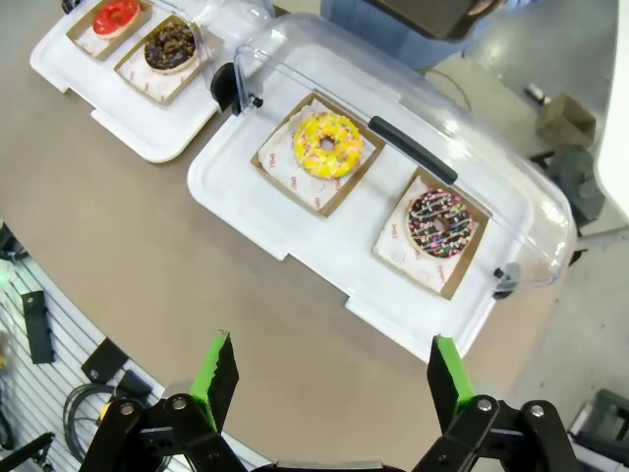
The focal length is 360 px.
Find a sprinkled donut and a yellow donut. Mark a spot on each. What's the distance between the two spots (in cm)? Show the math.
Sprinkled donut: at (437, 218), depth ≈ 46.8 cm
Yellow donut: at (324, 162), depth ≈ 46.3 cm
Difference in the image plane ≈ 17.2 cm
Depth difference = 46.8 − 46.3 = 0.5 cm
Total distance = √(difference in the image plane² + depth difference²) = √(17.2² + 0.5²) = 17.2 cm
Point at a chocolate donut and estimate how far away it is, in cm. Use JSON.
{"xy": [171, 48], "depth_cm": 47.8}
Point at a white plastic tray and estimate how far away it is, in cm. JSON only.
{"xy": [158, 132], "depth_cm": 48.1}
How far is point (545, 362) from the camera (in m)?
1.268
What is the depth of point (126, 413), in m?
0.086
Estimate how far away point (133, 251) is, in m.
0.466
